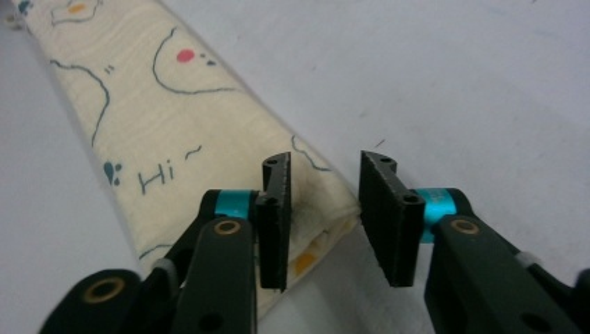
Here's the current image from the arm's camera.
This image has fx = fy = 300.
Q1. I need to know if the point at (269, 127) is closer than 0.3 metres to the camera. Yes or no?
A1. yes

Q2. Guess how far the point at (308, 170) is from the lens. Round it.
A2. about 10 centimetres

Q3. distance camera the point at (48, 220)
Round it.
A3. about 15 centimetres

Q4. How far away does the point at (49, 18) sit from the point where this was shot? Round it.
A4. about 19 centimetres

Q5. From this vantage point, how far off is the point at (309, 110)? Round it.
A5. about 13 centimetres

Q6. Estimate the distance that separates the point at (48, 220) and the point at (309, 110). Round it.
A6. about 14 centimetres

